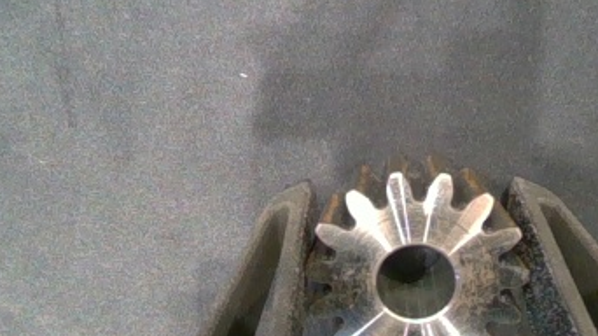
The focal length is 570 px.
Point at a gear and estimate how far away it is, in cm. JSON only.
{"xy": [415, 277], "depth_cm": 11.4}
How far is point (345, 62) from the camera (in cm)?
12.0
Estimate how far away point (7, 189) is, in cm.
13.4
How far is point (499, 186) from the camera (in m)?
0.12
